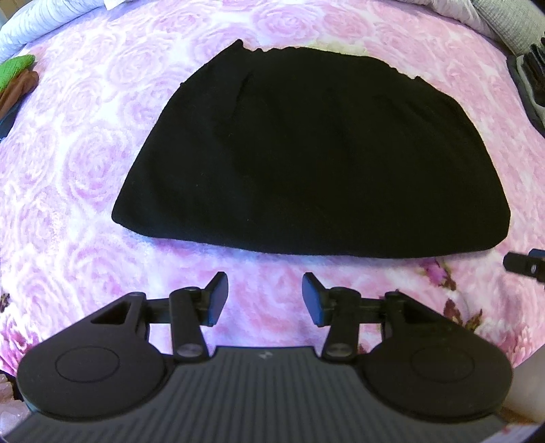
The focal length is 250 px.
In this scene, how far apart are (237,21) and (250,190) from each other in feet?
1.127

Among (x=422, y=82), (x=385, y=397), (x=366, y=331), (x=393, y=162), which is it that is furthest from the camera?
(x=422, y=82)

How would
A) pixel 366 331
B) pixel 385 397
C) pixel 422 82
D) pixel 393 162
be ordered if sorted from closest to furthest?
1. pixel 385 397
2. pixel 366 331
3. pixel 393 162
4. pixel 422 82

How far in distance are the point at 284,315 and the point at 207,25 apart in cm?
46.4

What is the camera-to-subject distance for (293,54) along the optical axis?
0.992 ft

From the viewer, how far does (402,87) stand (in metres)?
0.297

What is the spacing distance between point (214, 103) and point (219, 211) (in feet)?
0.440

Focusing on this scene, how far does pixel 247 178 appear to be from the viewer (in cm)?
24.4

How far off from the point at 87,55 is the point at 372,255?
1.989 feet

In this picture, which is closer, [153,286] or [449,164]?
[153,286]

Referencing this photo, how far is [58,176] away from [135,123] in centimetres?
13.4

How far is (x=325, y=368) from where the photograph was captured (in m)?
0.055

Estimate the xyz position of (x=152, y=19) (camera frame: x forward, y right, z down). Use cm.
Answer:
(36.0, -23.3, -41.0)

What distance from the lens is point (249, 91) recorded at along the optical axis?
10.91 inches

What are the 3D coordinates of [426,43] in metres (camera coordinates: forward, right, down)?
(0.360, 0.340, -0.375)

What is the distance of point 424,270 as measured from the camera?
9.07 inches

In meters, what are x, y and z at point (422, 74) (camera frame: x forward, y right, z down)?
(0.324, 0.269, -0.250)

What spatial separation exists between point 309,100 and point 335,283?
0.209 m

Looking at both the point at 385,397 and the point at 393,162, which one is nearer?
the point at 385,397

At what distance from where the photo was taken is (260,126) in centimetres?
26.3

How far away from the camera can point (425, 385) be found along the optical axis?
0.137 feet

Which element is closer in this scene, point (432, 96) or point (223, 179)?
point (223, 179)

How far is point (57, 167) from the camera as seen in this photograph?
264mm
